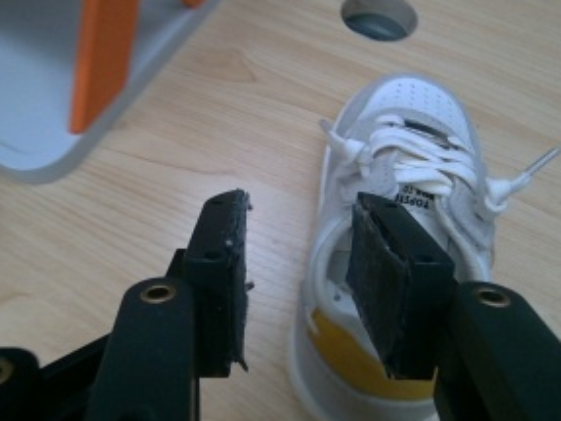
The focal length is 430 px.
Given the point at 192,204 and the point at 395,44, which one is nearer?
the point at 192,204

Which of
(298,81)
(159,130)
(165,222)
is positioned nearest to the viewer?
(165,222)

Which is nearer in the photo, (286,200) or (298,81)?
(286,200)

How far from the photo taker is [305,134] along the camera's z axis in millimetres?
227

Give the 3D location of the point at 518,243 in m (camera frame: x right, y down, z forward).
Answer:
(0.113, 0.016, 0.205)

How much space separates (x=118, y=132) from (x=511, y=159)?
20.8 centimetres

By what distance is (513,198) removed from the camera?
0.217 metres

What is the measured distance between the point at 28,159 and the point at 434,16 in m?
0.256

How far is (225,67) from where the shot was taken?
0.246 meters

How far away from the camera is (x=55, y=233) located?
0.191 m

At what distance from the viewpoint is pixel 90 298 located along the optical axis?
0.585 feet

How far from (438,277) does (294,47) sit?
0.704ft

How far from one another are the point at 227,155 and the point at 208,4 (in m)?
0.110

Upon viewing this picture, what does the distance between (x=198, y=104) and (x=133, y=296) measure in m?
0.179

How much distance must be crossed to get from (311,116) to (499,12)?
16.0 centimetres

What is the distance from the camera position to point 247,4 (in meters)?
0.273

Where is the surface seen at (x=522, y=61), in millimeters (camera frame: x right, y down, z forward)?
(148, -91, 265)

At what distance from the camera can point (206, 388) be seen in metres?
0.165

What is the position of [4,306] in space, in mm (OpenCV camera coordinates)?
(-117, 41, 174)

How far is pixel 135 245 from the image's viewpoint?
19.1cm

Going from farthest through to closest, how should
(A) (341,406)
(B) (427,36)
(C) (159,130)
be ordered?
(B) (427,36) > (C) (159,130) > (A) (341,406)

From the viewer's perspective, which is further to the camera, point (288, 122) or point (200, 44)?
point (200, 44)

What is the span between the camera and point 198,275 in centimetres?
7.3
